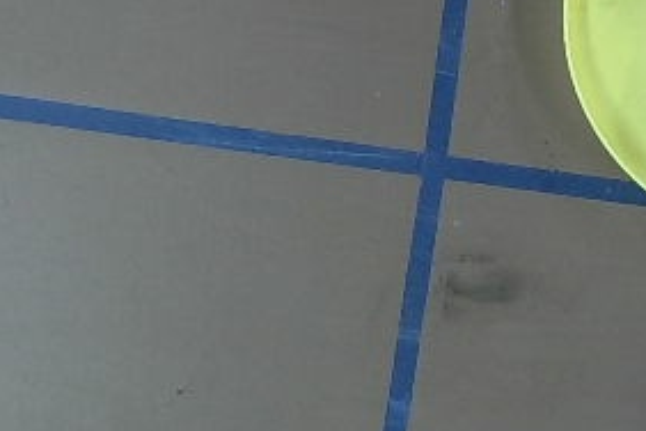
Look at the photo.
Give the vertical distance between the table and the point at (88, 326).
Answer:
Roughly 0.0 cm
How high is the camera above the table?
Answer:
Roughly 45.0 cm
